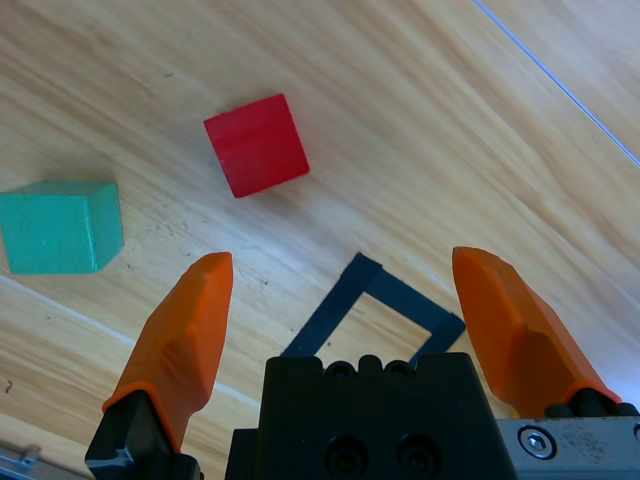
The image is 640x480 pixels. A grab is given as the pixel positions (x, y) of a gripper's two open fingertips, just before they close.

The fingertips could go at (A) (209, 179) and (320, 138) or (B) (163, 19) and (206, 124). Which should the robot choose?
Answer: A

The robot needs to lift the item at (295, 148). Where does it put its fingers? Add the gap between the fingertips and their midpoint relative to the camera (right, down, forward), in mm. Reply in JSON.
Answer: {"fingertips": [[205, 162], [313, 124]], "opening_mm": 62, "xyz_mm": [-33, -54, 216]}

